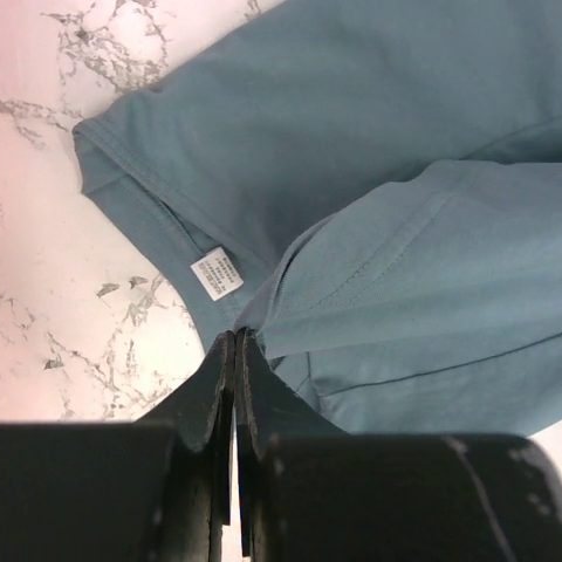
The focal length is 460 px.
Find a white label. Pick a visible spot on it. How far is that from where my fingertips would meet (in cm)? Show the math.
Where the fingertips would meet: at (235, 340), depth ≈ 14.9 cm
White label: at (217, 274), depth ≈ 26.6 cm
Ahead = object depth - fingertip depth = 26.6 - 14.9 = 11.7 cm
Right of the fingertips ≈ -1.2 cm
Down from the fingertips ≈ -2.4 cm
Total distance = √(ahead² + right² + down²) = √(11.7² + (-1.2)² + (-2.4)²) = 12.0 cm
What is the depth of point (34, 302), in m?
0.281
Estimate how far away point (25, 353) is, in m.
0.289
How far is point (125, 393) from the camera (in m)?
0.291
